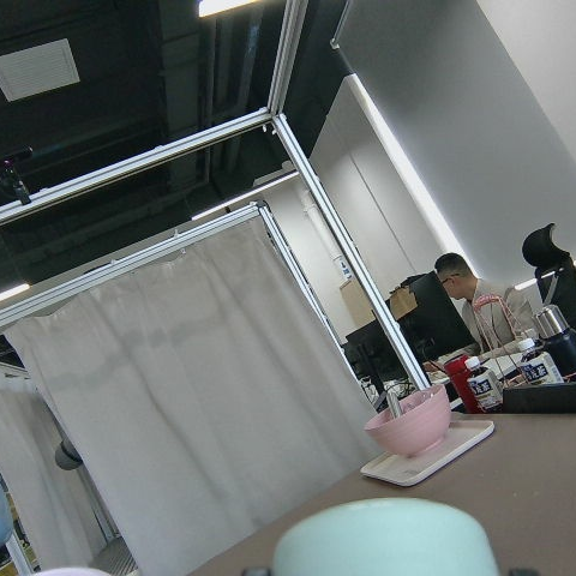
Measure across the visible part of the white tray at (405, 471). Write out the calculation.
Physical size ≈ 25.7 cm
Edges: (378, 478), (493, 424)
Size in pixels = sqrt((493 - 378)^2 + (478 - 424)^2) = 127 px
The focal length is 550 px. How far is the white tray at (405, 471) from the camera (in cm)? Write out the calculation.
Distance = focal length * physical size / size in pixels = 550 * 25.7 / 127 = 111.3 cm
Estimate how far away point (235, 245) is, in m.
2.044
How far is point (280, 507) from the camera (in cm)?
183.3
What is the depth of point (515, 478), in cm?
77.6
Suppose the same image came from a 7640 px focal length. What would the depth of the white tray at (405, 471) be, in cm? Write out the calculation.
Distance = focal length * physical size / size in pixels = 7640 * 25.7 / 127 = 1546.0 cm
